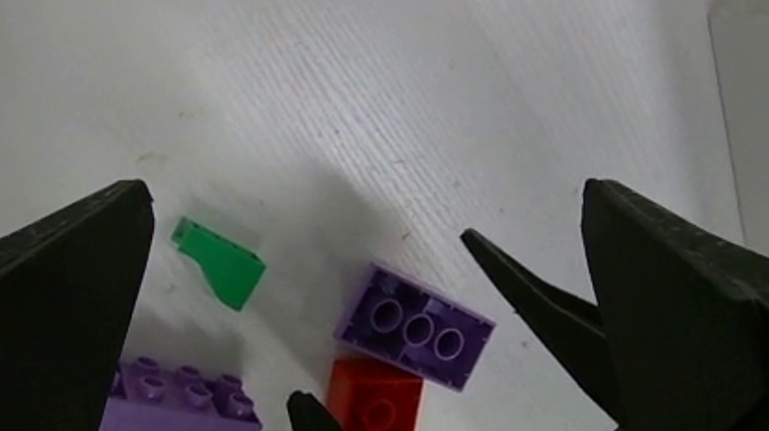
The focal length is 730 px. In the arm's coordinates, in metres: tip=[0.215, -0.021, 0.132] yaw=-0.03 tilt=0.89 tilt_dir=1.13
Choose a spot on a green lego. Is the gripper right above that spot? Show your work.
Green lego: at (233, 272)
Going straight down, the gripper lands at: (219, 133)
Error right in the image ≈ 0.000 m
Error up in the image ≈ -0.048 m
Image right, in the arm's axes = (cos(yaw), sin(yaw)) = (cos(-0.03), sin(-0.03)) = (1.000, -0.030)
Image up, in the arm's axes = (-sin(yaw), cos(yaw)) = (0.030, 1.000)
Move = error right * image right + error up * image up = 0.000 * (1.000, -0.030) + (-0.048) * (0.030, 1.000) = (-0.001, -0.048) m
Target = tip + move = (0.215, -0.021) + (-0.001, -0.048) = (0.214, -0.069) m
Distance to move = sqrt((-0.001)^2 + (-0.048)^2) = 0.048 m
Lined up (within 0.02 m)? 0.048 >= 0.02, so no
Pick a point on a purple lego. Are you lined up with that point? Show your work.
Purple lego: at (398, 320)
Going straight down, the gripper lands at: (219, 133)
Error right in the image ≈ 0.062 m
Error up in the image ≈ -0.074 m
Image right, in the arm's axes = (cos(yaw), sin(yaw)) = (cos(-0.03), sin(-0.03)) = (1.000, -0.030)
Image up, in the arm's axes = (-sin(yaw), cos(yaw)) = (0.030, 1.000)
Move = error right * image right + error up * image up = 0.062 * (1.000, -0.030) + (-0.074) * (0.030, 1.000) = (0.060, -0.076) m
Target = tip + move = (0.215, -0.021) + (0.060, -0.076) = (0.275, -0.097) m
Distance to move = sqrt(0.060^2 + (-0.076)^2) = 0.097 m
Lined up (within 0.02 m)? 0.097 >= 0.02, so no
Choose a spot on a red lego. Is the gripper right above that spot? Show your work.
Red lego: at (374, 398)
Going straight down, the gripper lands at: (219, 133)
Error right in the image ≈ 0.053 m
Error up in the image ≈ -0.104 m
Image right, in the arm's axes = (cos(yaw), sin(yaw)) = (cos(-0.03), sin(-0.03)) = (1.000, -0.030)
Image up, in the arm's axes = (-sin(yaw), cos(yaw)) = (0.030, 1.000)
Move = error right * image right + error up * image up = 0.053 * (1.000, -0.030) + (-0.104) * (0.030, 1.000) = (0.050, -0.106) m
Target = tip + move = (0.215, -0.021) + (0.050, -0.106) = (0.265, -0.127) m
Distance to move = sqrt(0.050^2 + (-0.106)^2) = 0.117 m
Lined up (within 0.02 m)? 0.117 >= 0.02, so no
